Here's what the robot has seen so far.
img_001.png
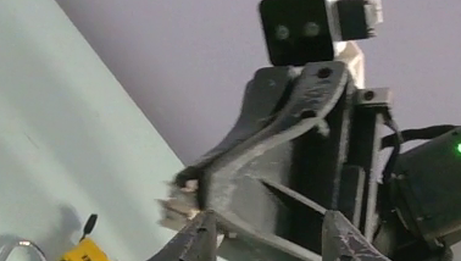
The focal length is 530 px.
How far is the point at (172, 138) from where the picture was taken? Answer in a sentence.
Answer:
It's 33.6 inches away.
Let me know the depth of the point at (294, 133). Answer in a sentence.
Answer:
The camera is 8.5 inches from the point at (294, 133).
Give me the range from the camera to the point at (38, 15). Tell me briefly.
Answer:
Approximately 29.2 inches.
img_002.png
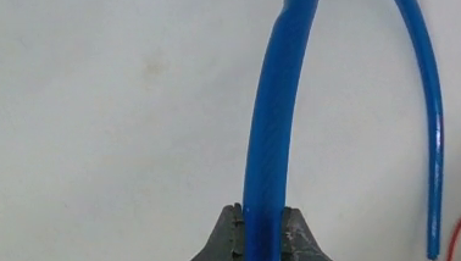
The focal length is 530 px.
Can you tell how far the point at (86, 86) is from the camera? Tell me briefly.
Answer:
8.9 inches or so.
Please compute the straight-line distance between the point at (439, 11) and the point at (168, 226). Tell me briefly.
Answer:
Approximately 9.5 inches.
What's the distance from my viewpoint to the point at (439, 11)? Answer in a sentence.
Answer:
The depth is 14.4 inches.
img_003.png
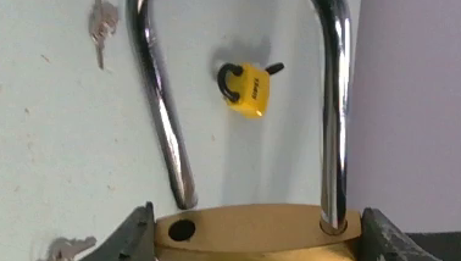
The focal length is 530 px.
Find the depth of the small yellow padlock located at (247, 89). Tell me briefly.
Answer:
About 19.8 inches.
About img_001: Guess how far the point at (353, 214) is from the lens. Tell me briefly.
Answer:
Approximately 8.9 inches.
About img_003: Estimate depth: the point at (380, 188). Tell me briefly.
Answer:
Roughly 32.2 inches from the viewpoint.
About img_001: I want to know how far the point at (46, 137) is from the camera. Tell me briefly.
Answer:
Roughly 24.0 inches from the viewpoint.
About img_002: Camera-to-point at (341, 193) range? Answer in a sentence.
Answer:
Its depth is about 14.4 inches.
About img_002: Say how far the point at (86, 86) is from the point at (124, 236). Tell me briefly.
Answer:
Around 3.1 inches, point to point.
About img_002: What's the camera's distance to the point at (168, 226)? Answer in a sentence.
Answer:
The depth is 11.0 inches.
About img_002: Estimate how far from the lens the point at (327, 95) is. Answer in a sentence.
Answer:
The point at (327, 95) sits about 12.7 inches away.
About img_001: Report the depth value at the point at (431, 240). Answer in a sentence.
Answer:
The camera is 12.1 inches from the point at (431, 240).
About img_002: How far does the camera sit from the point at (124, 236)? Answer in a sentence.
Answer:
That's 10.3 inches.
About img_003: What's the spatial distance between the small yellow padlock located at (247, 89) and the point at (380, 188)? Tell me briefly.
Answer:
Roughly 16.1 inches in a straight line.
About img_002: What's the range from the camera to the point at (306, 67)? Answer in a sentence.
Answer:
The camera is 11.9 inches from the point at (306, 67).
